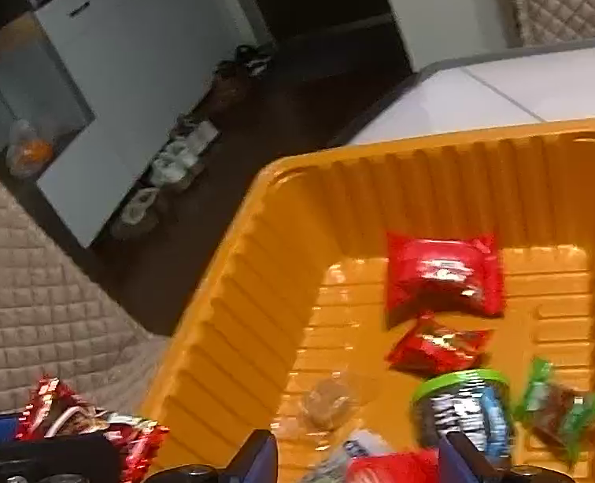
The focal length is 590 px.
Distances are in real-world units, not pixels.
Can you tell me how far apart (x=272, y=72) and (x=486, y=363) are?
110.52 inches

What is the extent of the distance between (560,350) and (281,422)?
0.146 metres

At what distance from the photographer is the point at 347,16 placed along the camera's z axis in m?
2.938

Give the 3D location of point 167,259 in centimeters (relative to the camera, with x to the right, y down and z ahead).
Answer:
(-44.2, 5.7, 196.1)

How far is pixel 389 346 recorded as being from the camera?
0.305m

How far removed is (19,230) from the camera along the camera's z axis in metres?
0.814

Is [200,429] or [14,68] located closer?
[200,429]

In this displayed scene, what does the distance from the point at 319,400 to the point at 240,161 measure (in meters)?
2.071

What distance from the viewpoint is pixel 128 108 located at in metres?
2.321

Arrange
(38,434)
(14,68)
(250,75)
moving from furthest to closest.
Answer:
(250,75)
(14,68)
(38,434)

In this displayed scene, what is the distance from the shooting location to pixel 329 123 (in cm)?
222.7

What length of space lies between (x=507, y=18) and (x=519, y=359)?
1.228 metres

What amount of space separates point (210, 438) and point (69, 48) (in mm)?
2135

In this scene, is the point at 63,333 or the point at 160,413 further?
the point at 63,333

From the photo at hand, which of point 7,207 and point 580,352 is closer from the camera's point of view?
point 580,352

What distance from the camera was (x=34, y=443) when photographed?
0.147 meters

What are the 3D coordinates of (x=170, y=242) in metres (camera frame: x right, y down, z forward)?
(-0.447, -0.001, 2.039)

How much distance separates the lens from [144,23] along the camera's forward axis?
2419 millimetres

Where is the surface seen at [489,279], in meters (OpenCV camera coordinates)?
(0.100, 0.019, 0.294)

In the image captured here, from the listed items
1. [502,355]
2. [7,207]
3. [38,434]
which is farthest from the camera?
[7,207]

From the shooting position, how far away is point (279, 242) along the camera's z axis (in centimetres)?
34.3

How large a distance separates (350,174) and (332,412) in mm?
138

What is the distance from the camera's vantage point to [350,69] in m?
2.558
